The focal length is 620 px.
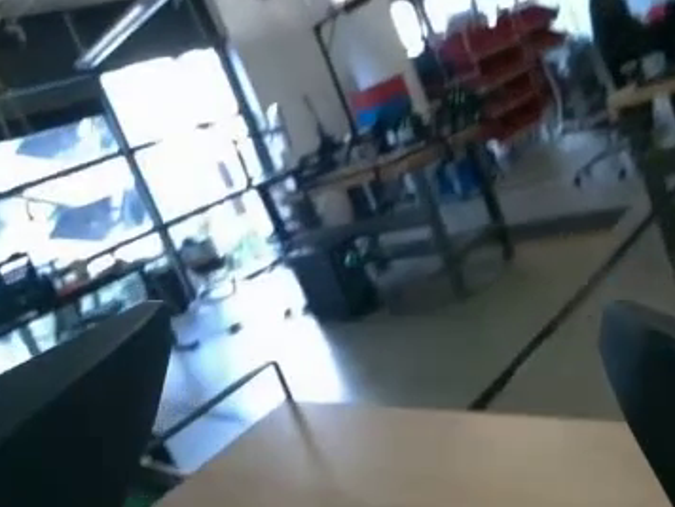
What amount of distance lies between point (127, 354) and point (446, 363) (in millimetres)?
2429

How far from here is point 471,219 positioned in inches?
147.53

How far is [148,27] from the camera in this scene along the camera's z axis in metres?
4.491

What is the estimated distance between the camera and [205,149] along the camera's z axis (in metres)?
4.534

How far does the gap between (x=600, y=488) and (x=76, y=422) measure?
465mm

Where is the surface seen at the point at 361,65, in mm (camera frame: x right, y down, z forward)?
(171, -1340, 4342)

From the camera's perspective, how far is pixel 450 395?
7.168 ft

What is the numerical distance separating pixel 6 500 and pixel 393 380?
248.2 centimetres

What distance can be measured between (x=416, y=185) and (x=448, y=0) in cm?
145.7

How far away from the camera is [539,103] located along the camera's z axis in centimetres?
347.1

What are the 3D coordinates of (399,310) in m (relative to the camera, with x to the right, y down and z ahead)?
(0.321, 0.292, 3.205)

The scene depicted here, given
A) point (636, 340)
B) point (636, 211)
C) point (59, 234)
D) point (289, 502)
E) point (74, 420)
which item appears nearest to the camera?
point (74, 420)

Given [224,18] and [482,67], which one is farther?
[224,18]

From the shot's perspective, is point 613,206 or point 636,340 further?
point 613,206

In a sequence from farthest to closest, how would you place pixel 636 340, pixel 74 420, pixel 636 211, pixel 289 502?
pixel 636 211, pixel 289 502, pixel 636 340, pixel 74 420

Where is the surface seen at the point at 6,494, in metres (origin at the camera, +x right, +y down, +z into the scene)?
(-0.034, 0.025, 0.064)

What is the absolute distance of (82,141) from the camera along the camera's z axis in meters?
4.206

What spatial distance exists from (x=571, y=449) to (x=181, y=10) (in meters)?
4.730

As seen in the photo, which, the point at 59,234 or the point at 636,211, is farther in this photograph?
the point at 59,234

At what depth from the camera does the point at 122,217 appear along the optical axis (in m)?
4.245

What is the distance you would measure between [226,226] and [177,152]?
0.641 meters

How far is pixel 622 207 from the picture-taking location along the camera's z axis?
10.484ft

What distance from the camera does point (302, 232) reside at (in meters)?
3.539
